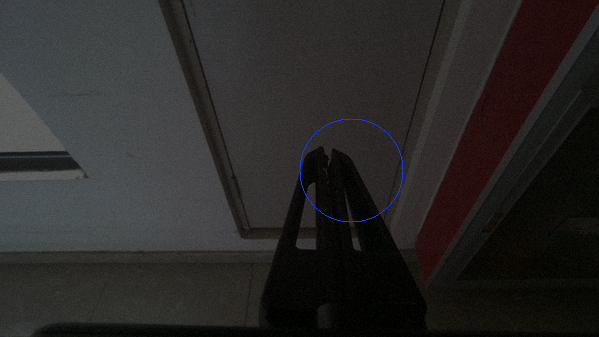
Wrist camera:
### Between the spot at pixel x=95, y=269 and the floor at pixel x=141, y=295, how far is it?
The distance separating the floor at pixel x=141, y=295 and the spot at pixel x=95, y=269 is roughly 0.263m.

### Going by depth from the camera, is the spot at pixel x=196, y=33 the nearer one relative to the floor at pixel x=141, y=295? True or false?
True.

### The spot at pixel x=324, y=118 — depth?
In camera coordinates, the spot at pixel x=324, y=118 has a depth of 0.786m.

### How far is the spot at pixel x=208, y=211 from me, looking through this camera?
The z-distance from the camera to the spot at pixel x=208, y=211 is 1.039m.

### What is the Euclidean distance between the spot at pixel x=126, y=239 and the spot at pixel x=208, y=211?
Measured in 3D, the distance from the spot at pixel x=126, y=239 to the spot at pixel x=208, y=211 is 0.414m.

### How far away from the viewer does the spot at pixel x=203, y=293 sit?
The distance from the camera to the spot at pixel x=203, y=293 comes out to 1.200m.

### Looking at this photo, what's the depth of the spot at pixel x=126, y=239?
The z-distance from the camera to the spot at pixel x=126, y=239 is 1.188m.

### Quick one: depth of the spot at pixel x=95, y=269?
Looking through the camera, the spot at pixel x=95, y=269 is about 1.290m away.

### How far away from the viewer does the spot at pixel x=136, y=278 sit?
The range from the camera to the spot at pixel x=136, y=278 is 1.255m.

